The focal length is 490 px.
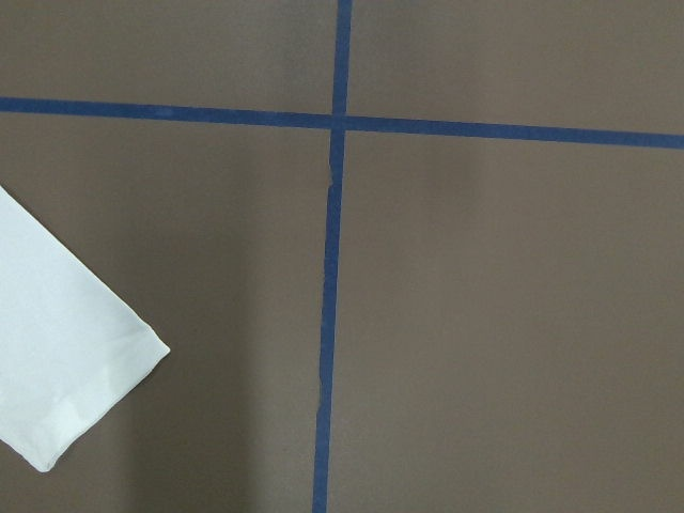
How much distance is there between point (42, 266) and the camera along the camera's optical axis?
338 millimetres

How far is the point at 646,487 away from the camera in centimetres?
35.8

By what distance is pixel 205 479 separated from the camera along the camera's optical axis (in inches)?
13.59

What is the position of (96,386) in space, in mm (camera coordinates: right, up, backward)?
(-170, -91, -340)

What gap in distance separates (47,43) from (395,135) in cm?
24.7

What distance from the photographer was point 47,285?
1.109 feet

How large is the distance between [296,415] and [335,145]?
0.19 meters

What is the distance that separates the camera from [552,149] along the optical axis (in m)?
0.35

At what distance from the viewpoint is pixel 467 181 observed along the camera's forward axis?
13.76 inches

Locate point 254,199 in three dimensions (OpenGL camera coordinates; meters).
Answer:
(-0.061, 0.039, -0.344)

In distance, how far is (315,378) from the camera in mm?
347

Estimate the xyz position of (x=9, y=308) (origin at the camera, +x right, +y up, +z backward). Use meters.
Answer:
(-0.229, -0.037, -0.337)

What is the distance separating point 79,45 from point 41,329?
19.7cm

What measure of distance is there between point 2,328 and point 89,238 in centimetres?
8.5

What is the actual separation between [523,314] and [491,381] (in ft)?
0.17

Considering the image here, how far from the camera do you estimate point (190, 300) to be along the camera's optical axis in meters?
0.34

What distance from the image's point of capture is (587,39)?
35.1 centimetres

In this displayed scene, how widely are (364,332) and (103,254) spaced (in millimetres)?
189
